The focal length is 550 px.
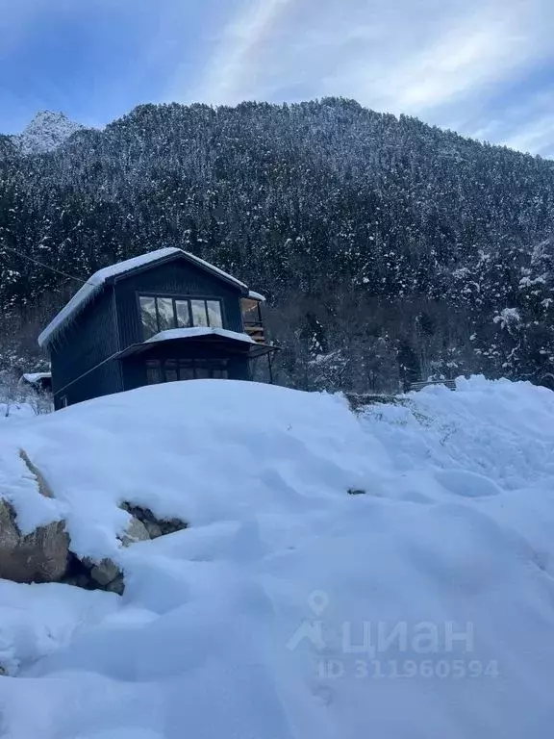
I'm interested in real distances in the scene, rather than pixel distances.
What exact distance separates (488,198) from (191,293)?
5942cm

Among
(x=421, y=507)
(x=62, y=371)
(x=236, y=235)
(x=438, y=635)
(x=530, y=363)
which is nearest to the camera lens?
(x=438, y=635)

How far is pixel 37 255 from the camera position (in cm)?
5166

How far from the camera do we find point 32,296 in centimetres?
4916

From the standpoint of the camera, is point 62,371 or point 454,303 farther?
point 454,303

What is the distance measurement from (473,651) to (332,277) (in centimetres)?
5076

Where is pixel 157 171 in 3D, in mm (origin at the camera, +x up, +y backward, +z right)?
(26316, -72750, -15943)

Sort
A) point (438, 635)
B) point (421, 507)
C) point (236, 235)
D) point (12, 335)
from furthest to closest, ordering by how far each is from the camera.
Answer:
point (236, 235)
point (12, 335)
point (421, 507)
point (438, 635)

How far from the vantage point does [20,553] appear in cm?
526

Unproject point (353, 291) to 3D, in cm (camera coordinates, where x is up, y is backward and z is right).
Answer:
(750, -5225, 731)

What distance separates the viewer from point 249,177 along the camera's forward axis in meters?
71.2

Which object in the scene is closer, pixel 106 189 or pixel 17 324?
pixel 17 324

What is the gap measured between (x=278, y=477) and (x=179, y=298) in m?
14.3

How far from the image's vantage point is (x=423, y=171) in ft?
251

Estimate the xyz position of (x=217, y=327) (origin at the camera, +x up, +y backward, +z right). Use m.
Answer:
(1.62, -21.12, -2.29)

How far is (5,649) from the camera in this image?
4160 millimetres

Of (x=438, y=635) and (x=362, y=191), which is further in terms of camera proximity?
(x=362, y=191)

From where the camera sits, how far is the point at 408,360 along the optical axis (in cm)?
4306

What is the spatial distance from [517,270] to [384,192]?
26.7m

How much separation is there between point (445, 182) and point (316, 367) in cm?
4476

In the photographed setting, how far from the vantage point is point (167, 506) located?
6684mm

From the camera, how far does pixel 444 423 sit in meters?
10.9

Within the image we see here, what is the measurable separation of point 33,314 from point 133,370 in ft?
109
